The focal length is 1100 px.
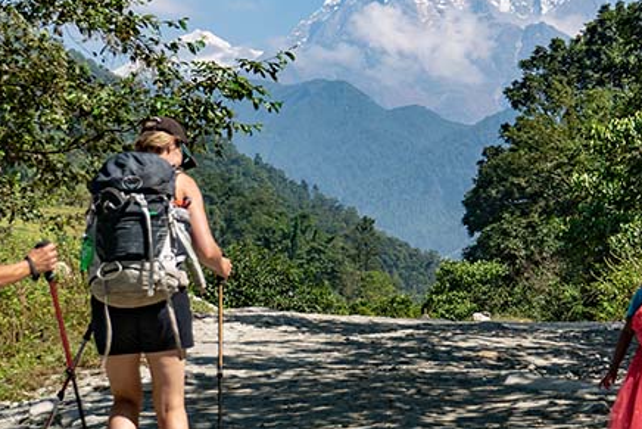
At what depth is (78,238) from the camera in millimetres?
17479

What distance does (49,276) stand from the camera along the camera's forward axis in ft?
18.4

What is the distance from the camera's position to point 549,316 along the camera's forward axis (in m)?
37.7

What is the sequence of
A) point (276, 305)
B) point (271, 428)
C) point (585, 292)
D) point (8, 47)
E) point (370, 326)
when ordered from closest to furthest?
point (271, 428)
point (8, 47)
point (370, 326)
point (585, 292)
point (276, 305)

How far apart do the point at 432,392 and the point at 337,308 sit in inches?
1827

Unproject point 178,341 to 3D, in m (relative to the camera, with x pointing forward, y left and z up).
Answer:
(6.02, 0.77, -0.69)

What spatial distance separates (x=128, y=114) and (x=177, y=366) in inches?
266

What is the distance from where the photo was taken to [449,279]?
52.3 metres

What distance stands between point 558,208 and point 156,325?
5081 centimetres

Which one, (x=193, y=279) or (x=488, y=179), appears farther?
(x=488, y=179)

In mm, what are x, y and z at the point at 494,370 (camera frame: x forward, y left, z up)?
(13688, -2182, -1970)

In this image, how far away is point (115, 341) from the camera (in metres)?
6.01

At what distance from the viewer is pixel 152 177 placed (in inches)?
232

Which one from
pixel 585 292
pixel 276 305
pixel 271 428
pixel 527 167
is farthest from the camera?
pixel 527 167

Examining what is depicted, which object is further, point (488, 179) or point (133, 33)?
point (488, 179)

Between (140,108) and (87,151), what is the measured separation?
790mm

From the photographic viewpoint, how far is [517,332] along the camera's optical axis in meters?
19.5

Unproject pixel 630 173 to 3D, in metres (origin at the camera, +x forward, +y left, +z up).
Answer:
(12.12, -3.48, 0.46)

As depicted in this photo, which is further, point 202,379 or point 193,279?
point 202,379

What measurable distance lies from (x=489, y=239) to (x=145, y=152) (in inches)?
2070

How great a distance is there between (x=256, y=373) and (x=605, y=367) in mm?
4443

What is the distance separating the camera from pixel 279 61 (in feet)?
42.6

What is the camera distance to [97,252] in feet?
19.5
